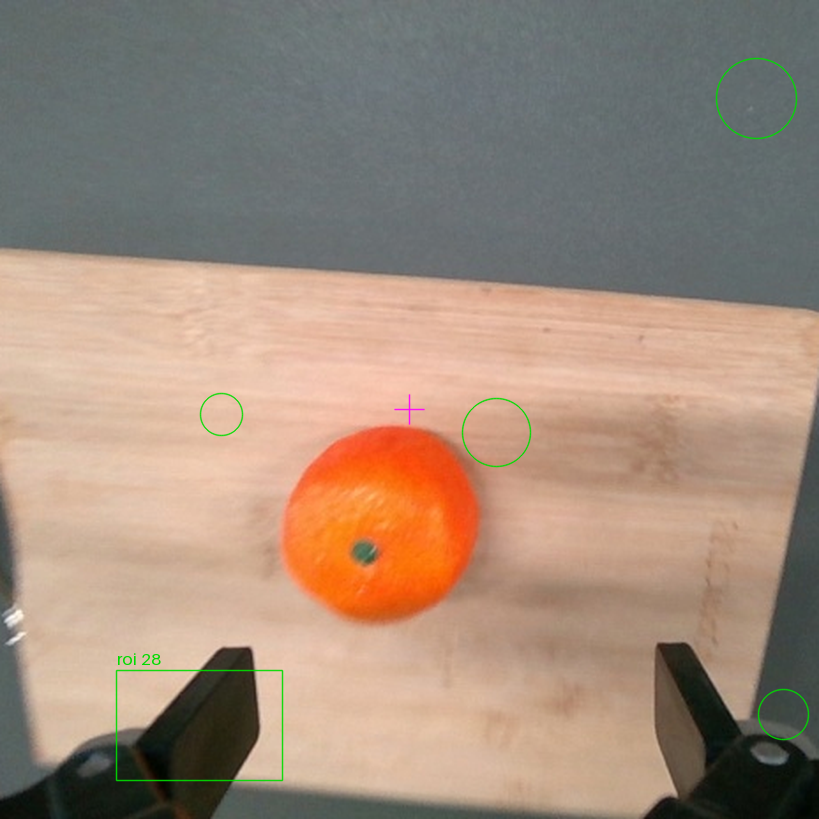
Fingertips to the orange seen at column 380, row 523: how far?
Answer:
approx. 72 mm
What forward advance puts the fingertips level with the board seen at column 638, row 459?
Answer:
approx. 108 mm
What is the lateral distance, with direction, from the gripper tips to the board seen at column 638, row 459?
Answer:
64 mm right
